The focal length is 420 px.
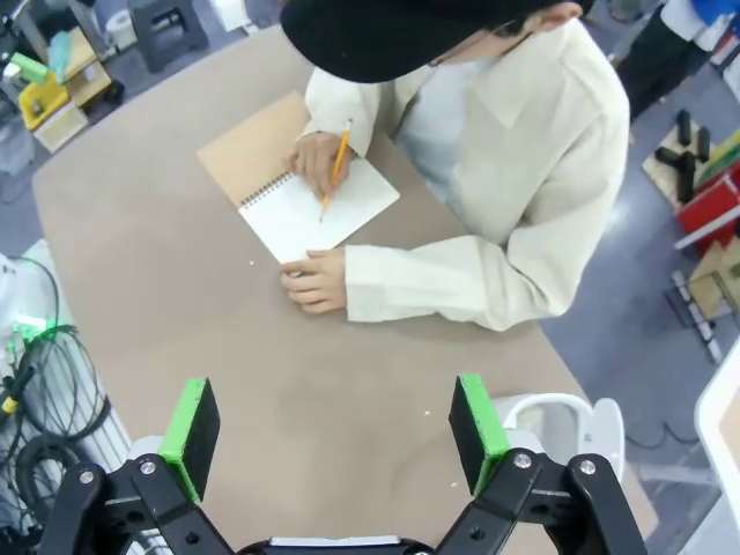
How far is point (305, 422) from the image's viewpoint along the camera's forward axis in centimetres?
54.2

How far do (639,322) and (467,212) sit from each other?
1.410 metres

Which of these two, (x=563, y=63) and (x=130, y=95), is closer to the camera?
(x=563, y=63)

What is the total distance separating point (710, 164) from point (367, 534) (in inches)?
98.87

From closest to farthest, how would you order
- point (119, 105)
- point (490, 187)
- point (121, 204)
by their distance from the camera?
point (490, 187) < point (121, 204) < point (119, 105)

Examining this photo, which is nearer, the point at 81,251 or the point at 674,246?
the point at 81,251

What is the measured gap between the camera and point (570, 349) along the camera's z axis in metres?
1.507

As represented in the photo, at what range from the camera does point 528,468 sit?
3.78 inches

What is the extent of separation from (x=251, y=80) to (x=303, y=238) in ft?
1.109

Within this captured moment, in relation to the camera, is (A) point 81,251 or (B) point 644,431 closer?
(A) point 81,251

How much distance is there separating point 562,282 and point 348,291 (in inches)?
11.19

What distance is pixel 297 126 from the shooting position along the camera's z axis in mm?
660

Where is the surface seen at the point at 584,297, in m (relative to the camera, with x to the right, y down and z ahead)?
(0.877, 0.045, 1.569)

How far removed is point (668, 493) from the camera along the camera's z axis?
1.383 metres

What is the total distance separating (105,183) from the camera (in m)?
0.612

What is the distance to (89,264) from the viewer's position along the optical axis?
574 mm

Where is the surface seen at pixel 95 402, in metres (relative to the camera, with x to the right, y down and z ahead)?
(-0.513, 0.217, 0.645)

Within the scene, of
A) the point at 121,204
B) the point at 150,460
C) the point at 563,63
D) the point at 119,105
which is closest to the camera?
the point at 150,460

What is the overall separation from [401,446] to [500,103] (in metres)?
0.460

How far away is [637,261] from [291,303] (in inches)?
66.62

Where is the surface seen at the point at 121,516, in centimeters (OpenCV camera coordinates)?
(-6.4, 5.9, 8.3)

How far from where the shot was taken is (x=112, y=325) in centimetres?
55.3

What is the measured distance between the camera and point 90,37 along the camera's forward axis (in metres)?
1.465
